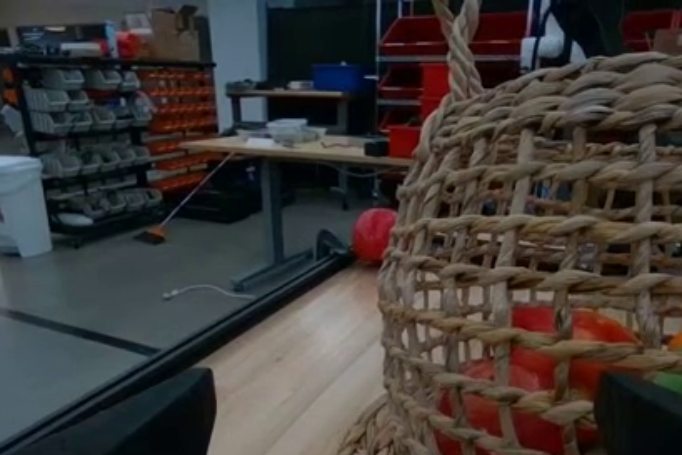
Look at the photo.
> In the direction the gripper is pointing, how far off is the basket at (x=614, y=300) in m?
The basket at (x=614, y=300) is 0.078 m ahead.
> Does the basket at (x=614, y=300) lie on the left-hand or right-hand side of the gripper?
Confirmed: right.
